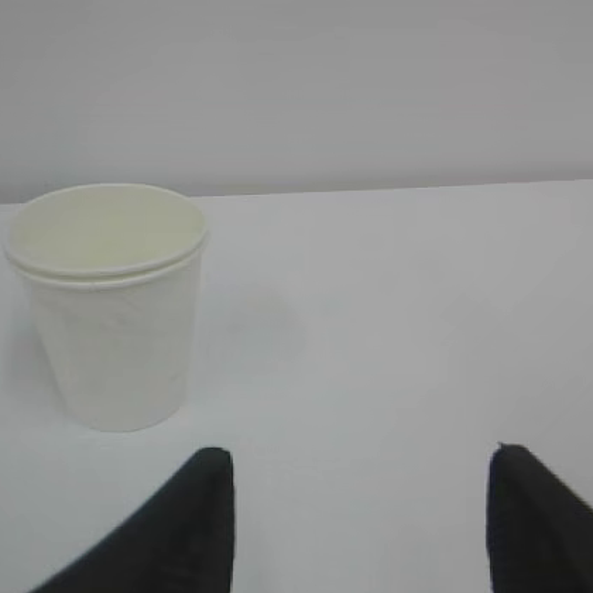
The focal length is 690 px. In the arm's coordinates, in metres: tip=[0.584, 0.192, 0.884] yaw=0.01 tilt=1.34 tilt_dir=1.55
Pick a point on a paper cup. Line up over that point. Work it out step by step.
Paper cup: pixel (105, 254)
Going straight down, the gripper lands: below the picture
Gap right in the picture ≈ -0.100 m
Gap up in the picture ≈ 0.175 m
Picture right, in the arm's axes = (cos(yaw), sin(yaw)) = (cos(0.01), sin(0.01)) = (1.000, 0.010)
Picture up, in the arm's axes = (-sin(yaw), cos(yaw)) = (-0.010, 1.000)
Move = gap right × picture right + gap up × picture up = -0.100 × (1.000, 0.010) + 0.175 × (-0.010, 1.000) = (-0.102, 0.174) m
Target = tip + move = (0.584, 0.192) + (-0.102, 0.174) = (0.482, 0.366) m
Distance to move = √((-0.102)² + 0.174²) = 0.202 m
Lined up to begin with (within 0.02 m)? 0.202 ≥ 0.02, so no
